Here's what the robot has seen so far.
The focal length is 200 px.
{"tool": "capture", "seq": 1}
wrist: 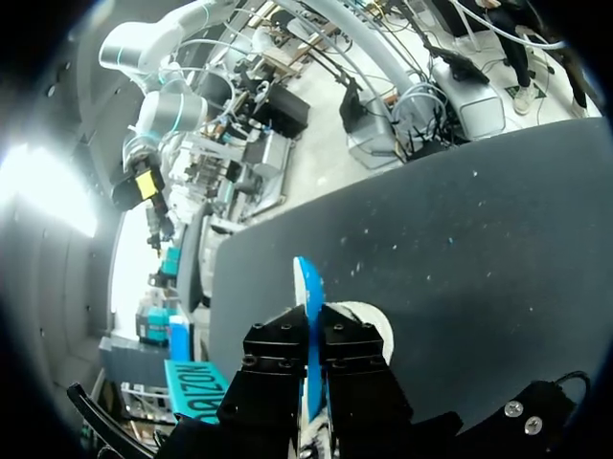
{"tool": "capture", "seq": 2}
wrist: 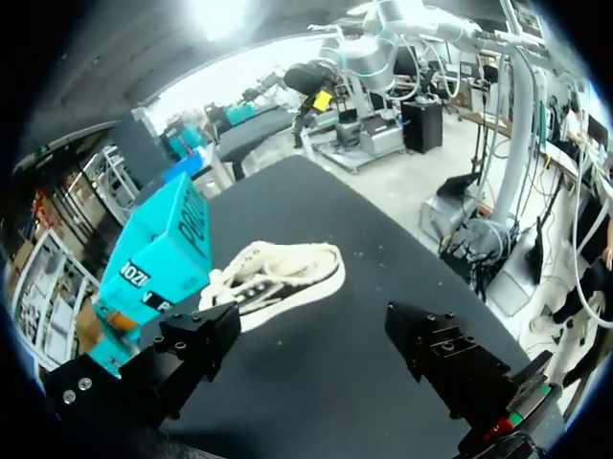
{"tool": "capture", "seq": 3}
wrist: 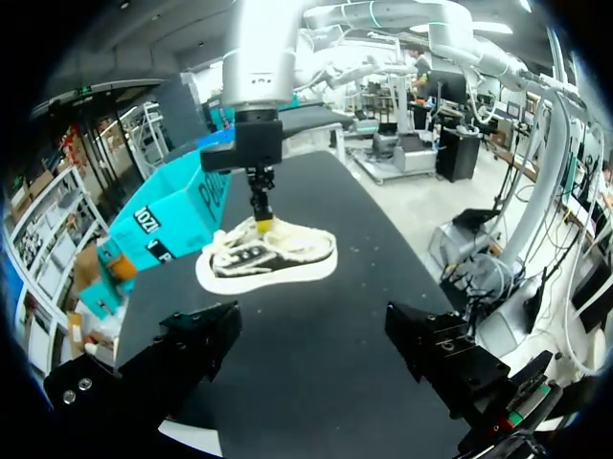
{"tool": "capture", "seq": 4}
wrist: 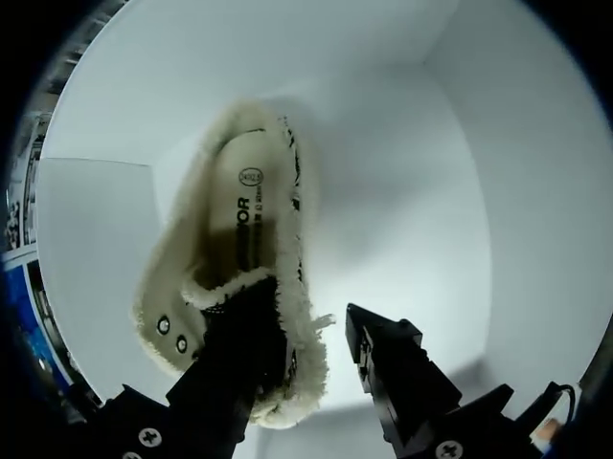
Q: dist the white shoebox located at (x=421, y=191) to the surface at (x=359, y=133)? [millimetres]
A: approx. 62mm
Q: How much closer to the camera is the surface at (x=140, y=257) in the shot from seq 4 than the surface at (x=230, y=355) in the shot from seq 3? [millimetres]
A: 126mm
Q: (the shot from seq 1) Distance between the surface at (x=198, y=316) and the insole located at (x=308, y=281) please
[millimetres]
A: approx. 1305mm
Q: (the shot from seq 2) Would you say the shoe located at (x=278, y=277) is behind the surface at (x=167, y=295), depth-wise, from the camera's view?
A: no
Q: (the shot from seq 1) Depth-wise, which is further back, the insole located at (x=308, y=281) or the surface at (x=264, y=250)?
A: the surface at (x=264, y=250)
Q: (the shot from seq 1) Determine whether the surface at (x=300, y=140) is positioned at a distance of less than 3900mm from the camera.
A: yes
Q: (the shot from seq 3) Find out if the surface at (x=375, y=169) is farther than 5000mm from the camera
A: no
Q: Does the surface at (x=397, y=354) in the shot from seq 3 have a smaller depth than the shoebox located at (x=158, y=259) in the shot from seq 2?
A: yes
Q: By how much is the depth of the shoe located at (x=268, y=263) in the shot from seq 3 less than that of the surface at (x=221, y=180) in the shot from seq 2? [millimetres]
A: 972mm
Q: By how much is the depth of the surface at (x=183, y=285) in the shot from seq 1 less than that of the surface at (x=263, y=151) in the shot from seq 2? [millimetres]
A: 1714mm
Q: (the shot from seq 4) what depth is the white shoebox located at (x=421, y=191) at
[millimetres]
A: approx. 133mm
